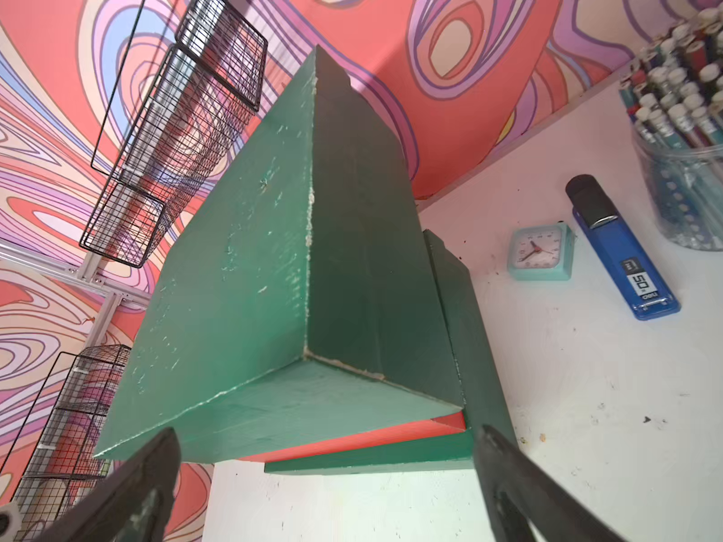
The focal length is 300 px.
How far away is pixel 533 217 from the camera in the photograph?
457 millimetres

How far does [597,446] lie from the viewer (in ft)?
1.06

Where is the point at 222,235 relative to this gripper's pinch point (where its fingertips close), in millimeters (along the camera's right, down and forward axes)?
(-116, -80, 167)

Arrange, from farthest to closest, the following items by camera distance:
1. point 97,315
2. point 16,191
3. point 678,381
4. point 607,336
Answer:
1. point 97,315
2. point 16,191
3. point 607,336
4. point 678,381

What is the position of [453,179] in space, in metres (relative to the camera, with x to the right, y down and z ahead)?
(0.170, -0.162, 0.598)

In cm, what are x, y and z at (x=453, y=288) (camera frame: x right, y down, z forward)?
(11.4, 2.1, 40.3)

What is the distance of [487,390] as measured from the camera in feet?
1.17

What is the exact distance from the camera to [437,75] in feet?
1.50

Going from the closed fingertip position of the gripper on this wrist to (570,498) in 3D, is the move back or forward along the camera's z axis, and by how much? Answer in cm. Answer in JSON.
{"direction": "back", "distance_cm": 2.4}

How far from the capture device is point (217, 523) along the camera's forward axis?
0.65 meters

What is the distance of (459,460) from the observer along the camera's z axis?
0.937ft

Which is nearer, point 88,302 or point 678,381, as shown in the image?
point 678,381

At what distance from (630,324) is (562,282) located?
0.248 ft

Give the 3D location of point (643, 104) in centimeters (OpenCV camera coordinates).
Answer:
(19.5, -10.8, 23.5)

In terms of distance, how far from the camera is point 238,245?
0.705 feet

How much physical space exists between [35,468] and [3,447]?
0.08 m

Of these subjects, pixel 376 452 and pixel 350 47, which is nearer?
pixel 376 452

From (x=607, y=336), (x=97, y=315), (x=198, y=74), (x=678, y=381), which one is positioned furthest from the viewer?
(x=97, y=315)

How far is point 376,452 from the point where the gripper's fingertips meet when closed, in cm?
28.1

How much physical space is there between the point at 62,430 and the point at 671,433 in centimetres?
98.9

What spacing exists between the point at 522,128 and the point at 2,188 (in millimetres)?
1000

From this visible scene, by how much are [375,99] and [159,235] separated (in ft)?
1.80

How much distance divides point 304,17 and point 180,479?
1.00 meters

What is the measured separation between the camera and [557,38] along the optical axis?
430mm

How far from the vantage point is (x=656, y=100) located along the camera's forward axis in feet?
0.76

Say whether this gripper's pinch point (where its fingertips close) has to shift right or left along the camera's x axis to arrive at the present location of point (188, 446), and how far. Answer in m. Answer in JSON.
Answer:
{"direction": "left", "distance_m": 0.153}

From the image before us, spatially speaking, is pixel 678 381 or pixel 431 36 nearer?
pixel 678 381
